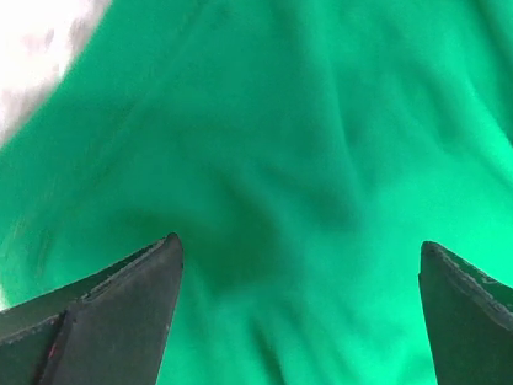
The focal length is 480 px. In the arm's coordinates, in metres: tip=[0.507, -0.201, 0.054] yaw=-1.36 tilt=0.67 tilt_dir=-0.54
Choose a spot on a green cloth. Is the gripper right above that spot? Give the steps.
Green cloth: at (318, 85)
Going straight down, the gripper lands at: (262, 211)
Gap right in the picture ≈ 0.022 m
Gap up in the picture ≈ 0.043 m
Picture right, in the arm's axes = (cos(yaw), sin(yaw)) = (cos(-1.36), sin(-1.36)) = (0.209, -0.978)
Picture up, in the arm's axes = (-sin(yaw), cos(yaw)) = (0.978, 0.209)
Move = gap right × picture right + gap up × picture up = 0.022 × (0.209, -0.978) + 0.043 × (0.978, 0.209) = (0.047, -0.013) m
Goal = tip + move = (0.507, -0.201) + (0.047, -0.013) = (0.554, -0.214) m
Distance to move = √(0.047² + (-0.013)²) = 0.049 m
Lined up (within 0.02 m)? 0.049 ≥ 0.02, so no
